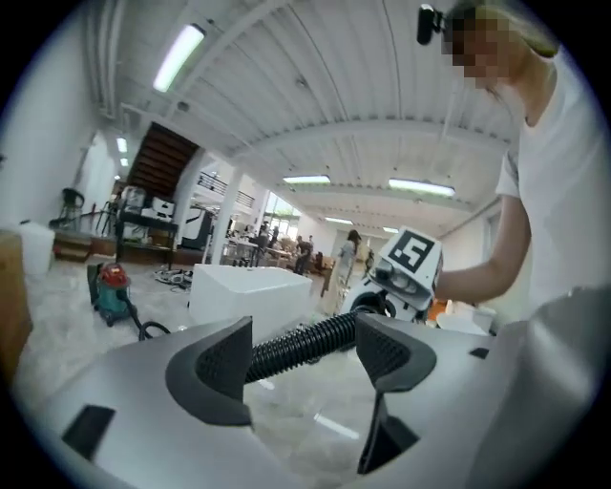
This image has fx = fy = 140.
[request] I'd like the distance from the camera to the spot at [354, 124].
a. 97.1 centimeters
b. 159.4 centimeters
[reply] b
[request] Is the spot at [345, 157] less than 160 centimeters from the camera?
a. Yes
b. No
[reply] b
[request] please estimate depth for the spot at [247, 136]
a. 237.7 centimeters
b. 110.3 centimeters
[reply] a
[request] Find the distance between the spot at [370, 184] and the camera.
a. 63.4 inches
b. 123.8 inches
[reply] b
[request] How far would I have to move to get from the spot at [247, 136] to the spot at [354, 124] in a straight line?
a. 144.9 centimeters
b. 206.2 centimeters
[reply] b
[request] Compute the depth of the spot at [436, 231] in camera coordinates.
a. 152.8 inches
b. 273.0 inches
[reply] a
